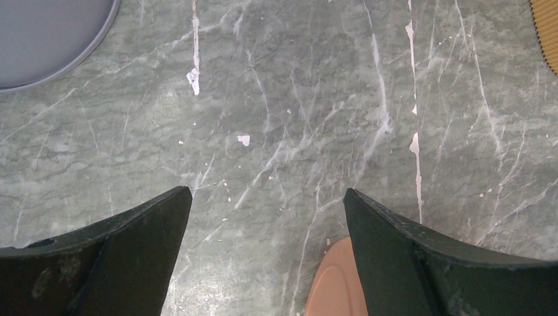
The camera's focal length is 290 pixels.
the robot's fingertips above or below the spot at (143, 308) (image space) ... Above.
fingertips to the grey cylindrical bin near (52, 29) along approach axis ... 17.8 cm.
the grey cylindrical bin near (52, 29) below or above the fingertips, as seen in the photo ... Above.
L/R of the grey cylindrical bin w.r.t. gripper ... Left.
